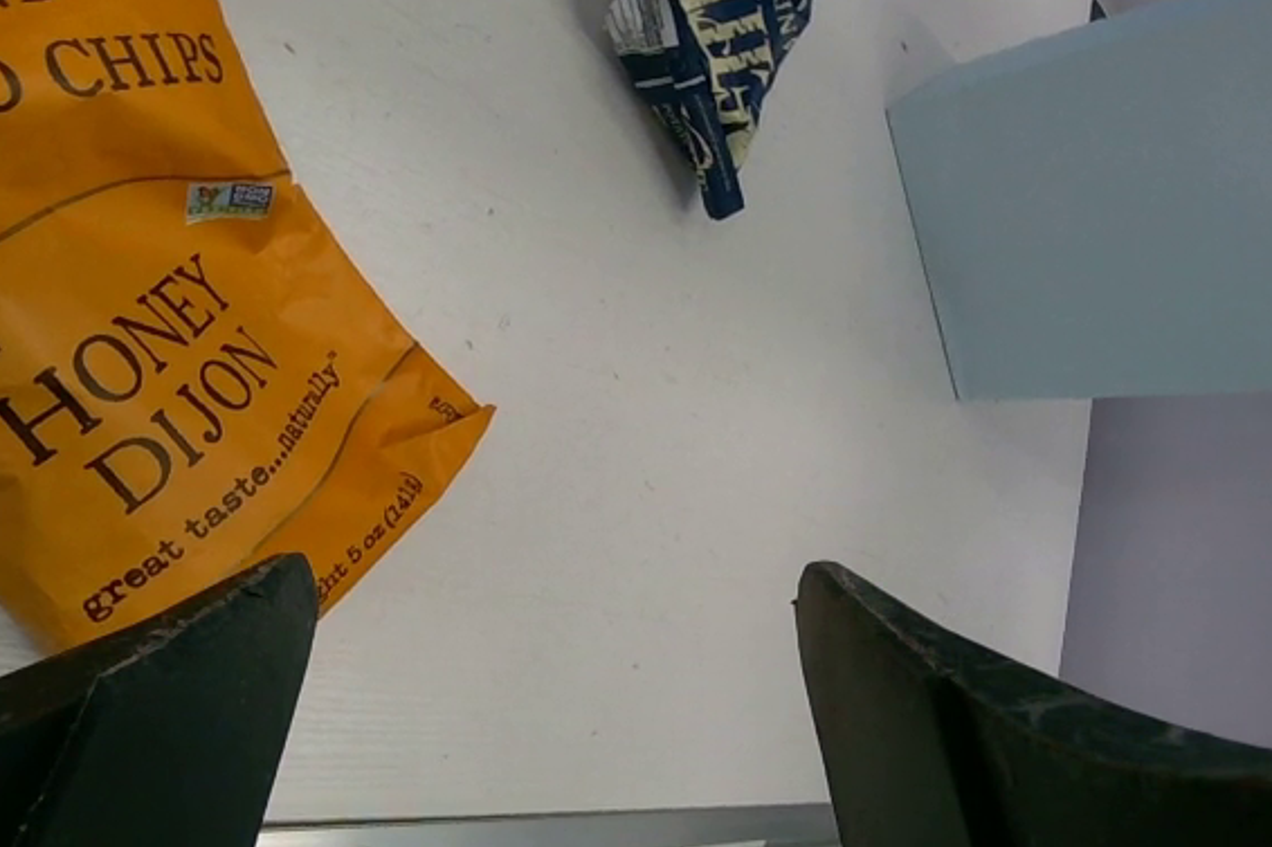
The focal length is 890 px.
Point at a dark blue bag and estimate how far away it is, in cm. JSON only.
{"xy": [713, 21], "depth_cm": 37.8}
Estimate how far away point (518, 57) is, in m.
0.365
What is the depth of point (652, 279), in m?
0.423
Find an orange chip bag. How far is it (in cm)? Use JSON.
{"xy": [106, 313], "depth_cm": 22.3}
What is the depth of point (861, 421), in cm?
54.9
